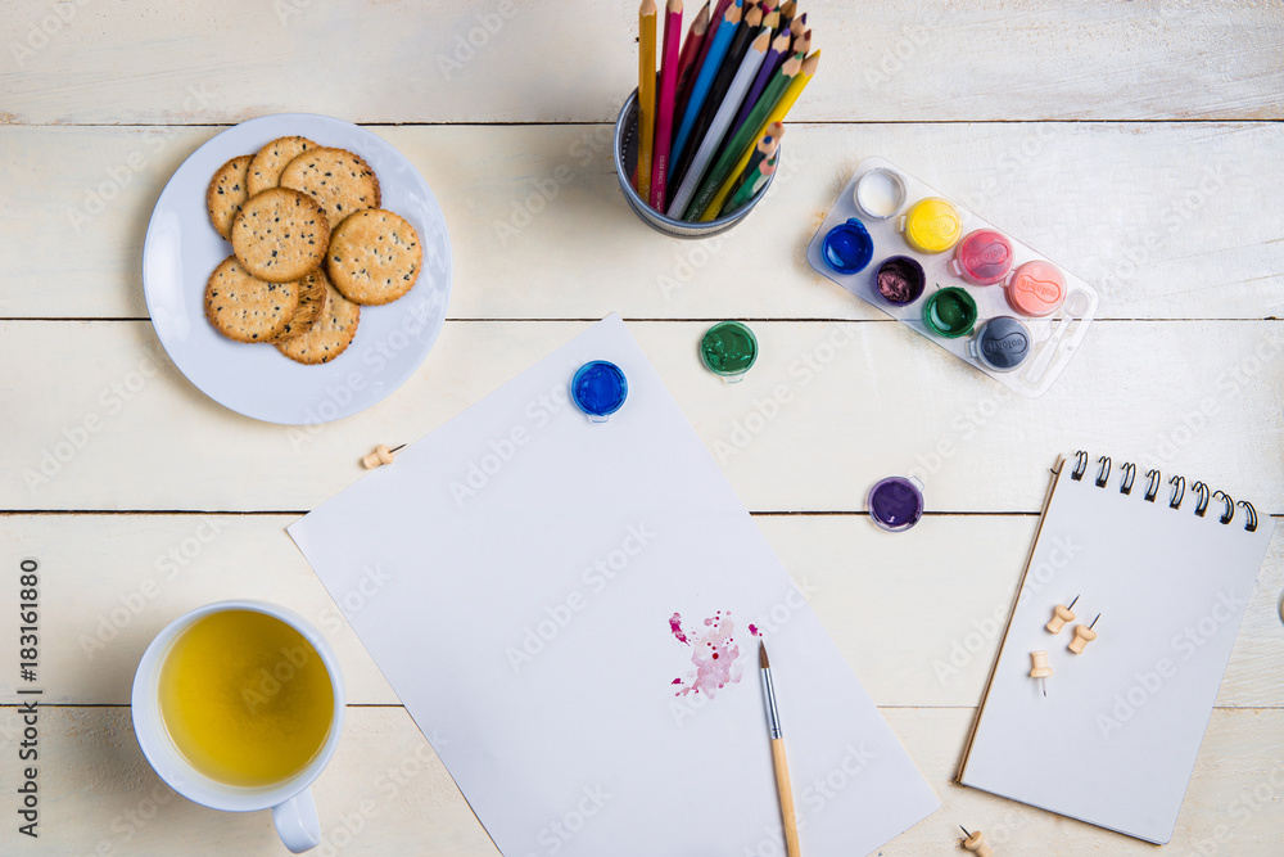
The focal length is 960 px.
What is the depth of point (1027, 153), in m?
0.545
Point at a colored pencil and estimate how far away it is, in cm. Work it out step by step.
Position in the image: (719, 123)
Edges: (672, 216), (768, 30)
Size in pixels = √((768 - 672)² + (216 - 30)²) = 209 px
True size ≈ 9.4 cm
Distance from the camera = focal length × true size / size in pixels = 960 × 9.4 / 209 = 43.2 cm
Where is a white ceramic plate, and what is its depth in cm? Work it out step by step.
Position in the image: (266, 365)
Edges: (148, 239), (435, 337)
Size in pixels = √((435 - 148)² + (337 - 239)²) = 303 px
True size ≈ 15.8 cm
Distance from the camera = focal length × true size / size in pixels = 960 × 15.8 / 303 = 50.1 cm
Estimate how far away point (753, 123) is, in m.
0.421
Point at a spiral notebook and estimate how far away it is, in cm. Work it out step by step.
Position in the image: (1131, 657)
Edges: (1062, 811), (1178, 476)
Size in pixels = √((1178 - 1062)² + (811 - 476)²) = 355 px
True size ≈ 19.9 cm
Distance from the camera = focal length × true size / size in pixels = 960 × 19.9 / 355 = 53.8 cm
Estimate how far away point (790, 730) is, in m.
0.529
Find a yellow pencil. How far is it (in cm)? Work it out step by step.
Position in the image: (760, 131)
Edges: (702, 220), (819, 52)
Size in pixels = √((819 - 702)² + (220 - 52)²) = 205 px
True size ≈ 8.8 cm
Distance from the camera = focal length × true size / size in pixels = 960 × 8.8 / 205 = 41.2 cm
